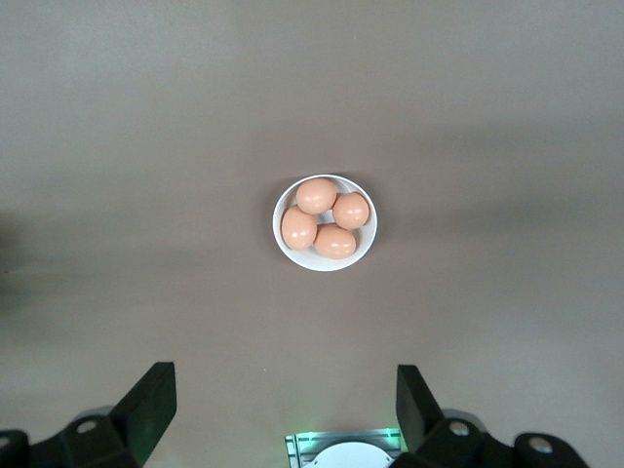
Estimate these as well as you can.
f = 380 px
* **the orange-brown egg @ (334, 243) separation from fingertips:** 11.1 in.
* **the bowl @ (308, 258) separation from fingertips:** 11.7 in.
